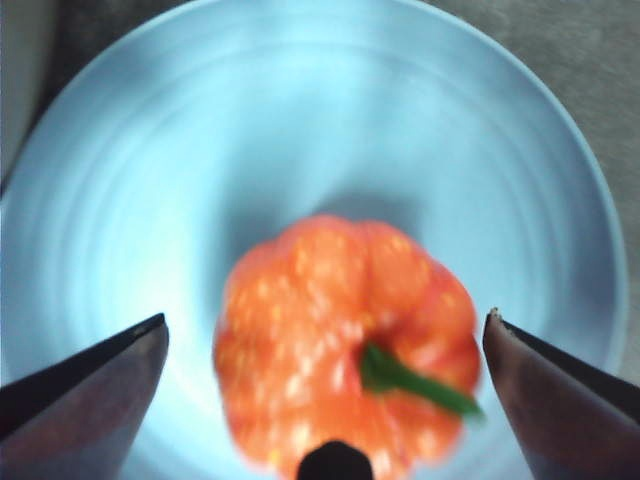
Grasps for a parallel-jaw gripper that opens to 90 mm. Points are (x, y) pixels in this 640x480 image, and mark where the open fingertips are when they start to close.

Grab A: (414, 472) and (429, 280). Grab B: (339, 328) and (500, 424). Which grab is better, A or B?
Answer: A

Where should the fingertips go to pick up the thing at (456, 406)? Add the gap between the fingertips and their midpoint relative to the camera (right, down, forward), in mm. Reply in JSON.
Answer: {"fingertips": [[407, 438], [424, 316]], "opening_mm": 31, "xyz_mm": [22, 35, 112]}

